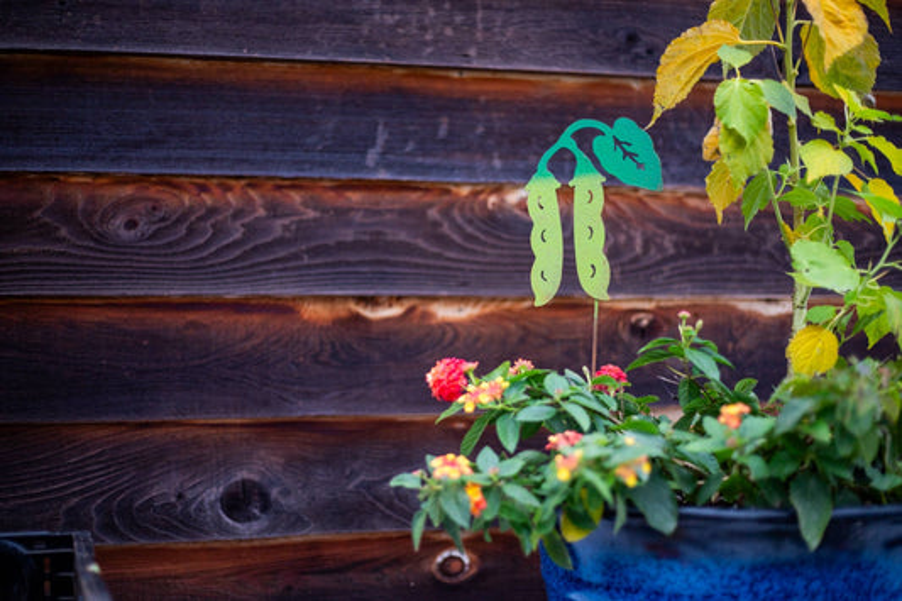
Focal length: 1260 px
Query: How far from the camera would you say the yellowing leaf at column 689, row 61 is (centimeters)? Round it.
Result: Approximately 124 centimeters
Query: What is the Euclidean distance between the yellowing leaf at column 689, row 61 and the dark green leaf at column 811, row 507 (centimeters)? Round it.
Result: Approximately 46 centimeters
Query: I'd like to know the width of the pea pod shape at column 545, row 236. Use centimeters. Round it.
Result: Approximately 3 centimeters
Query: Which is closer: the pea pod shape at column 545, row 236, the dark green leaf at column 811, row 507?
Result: The dark green leaf
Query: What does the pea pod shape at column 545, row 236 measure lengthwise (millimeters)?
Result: Approximately 129 millimeters
